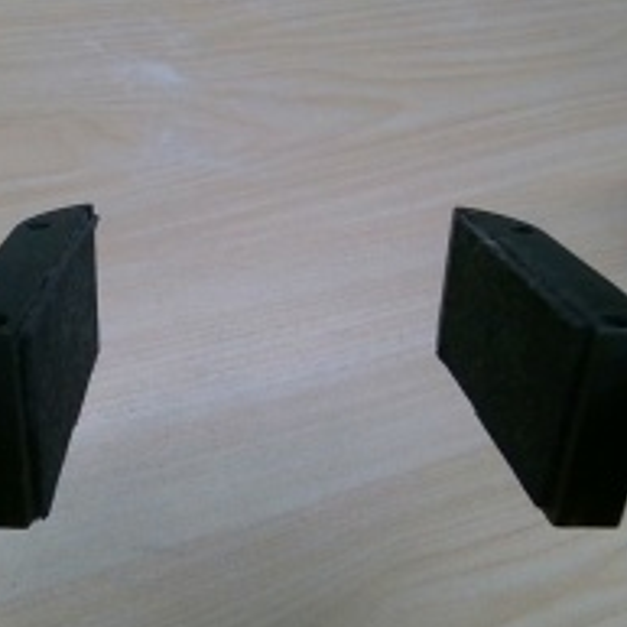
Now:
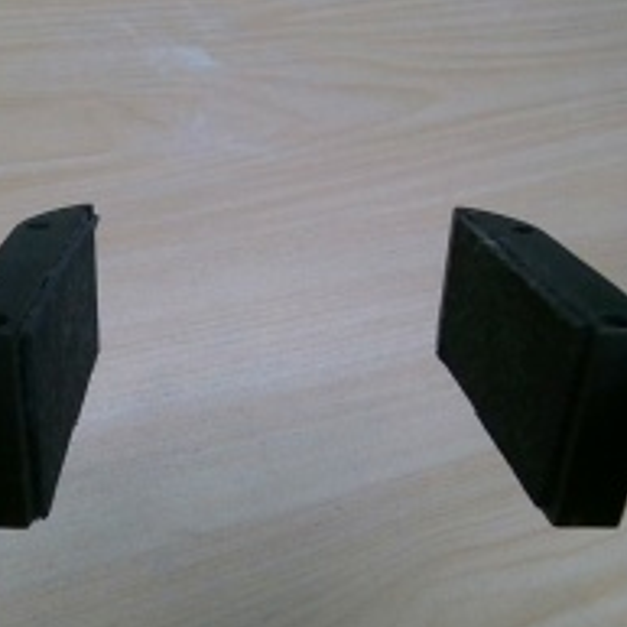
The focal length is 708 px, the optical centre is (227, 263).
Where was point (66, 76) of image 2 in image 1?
[33, 95]
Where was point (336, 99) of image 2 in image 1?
[302, 111]
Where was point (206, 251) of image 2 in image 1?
[171, 267]
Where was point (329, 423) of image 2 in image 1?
[293, 435]
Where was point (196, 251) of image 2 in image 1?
[162, 267]
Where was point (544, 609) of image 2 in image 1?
[505, 613]
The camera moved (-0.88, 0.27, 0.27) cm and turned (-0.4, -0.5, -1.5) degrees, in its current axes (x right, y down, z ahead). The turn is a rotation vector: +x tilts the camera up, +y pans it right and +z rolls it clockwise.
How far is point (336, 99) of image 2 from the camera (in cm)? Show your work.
In image 1: (302, 111)
Lens distortion: small
With the camera's turn undone = (302, 111) rotated by (0.4, 0.5, 1.5) degrees = (312, 108)
Disparity in x = 312 − 336 = -24 px
Pixels from centre = 312 − 227 = 85 px
Depth = (focal length × move right − pixels from centre × move ahead) / disparity = (708 × (-0.88) − 85 × 0.27) / (-24) = (-623.04 − 22.95) / (-24) = -645.99 / (-24) = 26.9 cm
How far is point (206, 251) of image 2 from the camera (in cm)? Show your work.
In image 1: (171, 267)
Lens distortion: small
With the camera's turn undone = (171, 267) rotated by (0.4, 0.5, 1.5) degrees = (177, 261)
Disparity in x = 177 − 206 = -29 px
Pixels from centre = 177 − 227 = -50 px
Depth = (focal length × move right − pixels from centre × move ahead) / disparity = (708 × (-0.88) − (-50) × 0.27) / (-29) = (-623.04 − (-13.5)) / (-29) = -609.54 / (-29) = 21.0 cm
